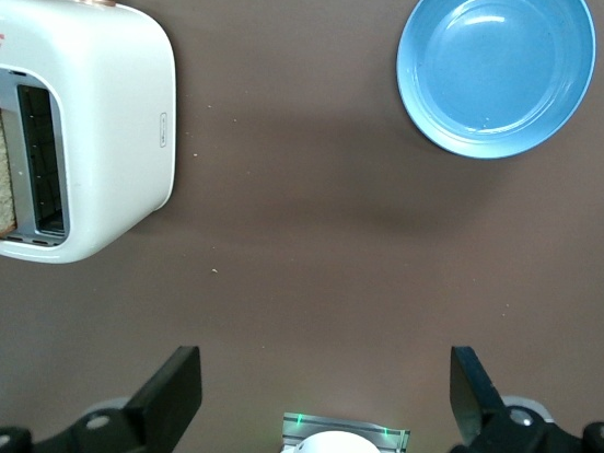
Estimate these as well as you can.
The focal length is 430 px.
Operator: Are the jaws nearer the toaster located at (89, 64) or the blue plate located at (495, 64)?
Robot: toaster
